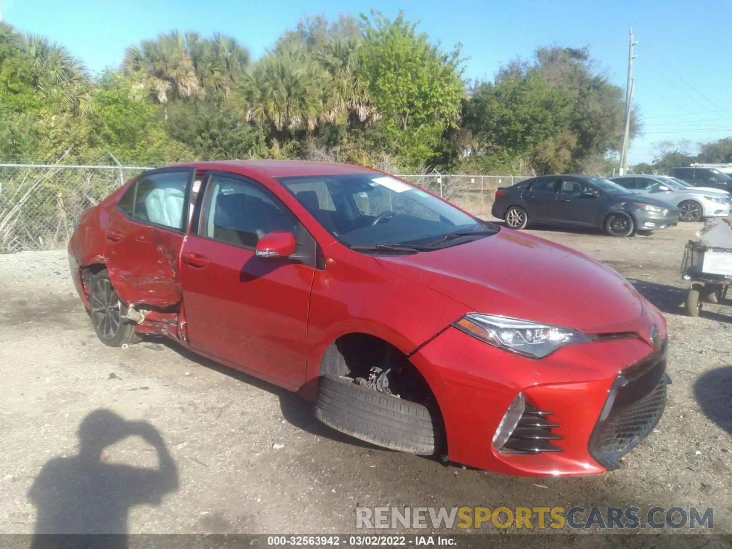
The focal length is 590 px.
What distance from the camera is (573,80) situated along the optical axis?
36500 millimetres

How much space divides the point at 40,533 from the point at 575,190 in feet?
45.3

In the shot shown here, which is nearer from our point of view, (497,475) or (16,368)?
(497,475)

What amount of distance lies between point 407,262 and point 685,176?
2472 centimetres

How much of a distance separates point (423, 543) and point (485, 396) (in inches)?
29.6

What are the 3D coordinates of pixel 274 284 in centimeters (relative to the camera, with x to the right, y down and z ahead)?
(-55, 6, 355)

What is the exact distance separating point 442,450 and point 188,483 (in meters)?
1.39

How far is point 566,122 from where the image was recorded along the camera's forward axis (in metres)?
31.6

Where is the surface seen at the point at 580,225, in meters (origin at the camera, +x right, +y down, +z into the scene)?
(5.21, -1.18, 14.34)

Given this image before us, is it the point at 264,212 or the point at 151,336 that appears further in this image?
the point at 151,336

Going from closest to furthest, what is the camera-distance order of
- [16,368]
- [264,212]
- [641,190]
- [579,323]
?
[579,323] → [264,212] → [16,368] → [641,190]

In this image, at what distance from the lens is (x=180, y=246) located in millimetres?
4195

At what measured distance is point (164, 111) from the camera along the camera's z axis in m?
31.4

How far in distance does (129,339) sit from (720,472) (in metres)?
4.48

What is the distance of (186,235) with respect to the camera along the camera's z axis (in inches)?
165

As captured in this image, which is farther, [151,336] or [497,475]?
[151,336]

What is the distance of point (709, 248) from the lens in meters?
6.04

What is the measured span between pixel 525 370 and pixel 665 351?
1.08 metres

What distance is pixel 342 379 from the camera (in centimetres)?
331

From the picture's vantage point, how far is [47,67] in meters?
17.5

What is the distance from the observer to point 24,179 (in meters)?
10.1

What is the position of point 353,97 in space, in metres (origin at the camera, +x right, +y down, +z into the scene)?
(-0.49, -7.25, 24.17)

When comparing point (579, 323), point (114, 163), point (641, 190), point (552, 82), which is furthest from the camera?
point (552, 82)
